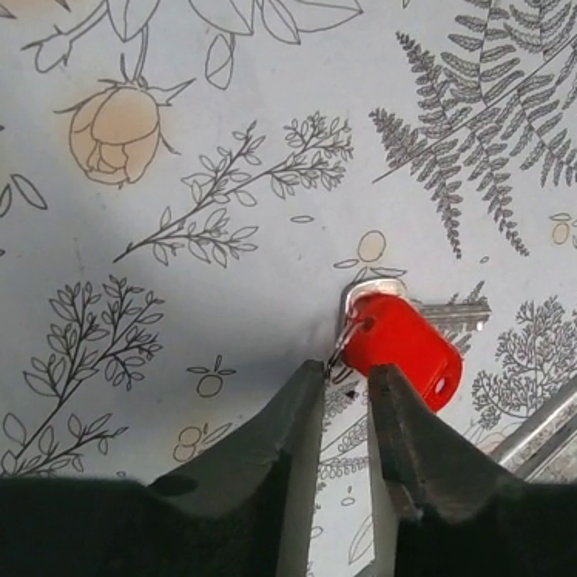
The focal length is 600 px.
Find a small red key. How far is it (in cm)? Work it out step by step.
Position in the image: (392, 335)
Opposite edges: (350, 319), (460, 376)
Span in the image = √((460 - 350)² + (376 - 319)²) = 124 px
Real span ≈ 3.4 cm
Distance from the camera = focal length × real span / span in the image = 600 × 3.4 / 124 = 16.5 cm
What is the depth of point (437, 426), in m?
0.099
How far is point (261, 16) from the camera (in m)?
0.122
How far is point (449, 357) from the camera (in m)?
0.156
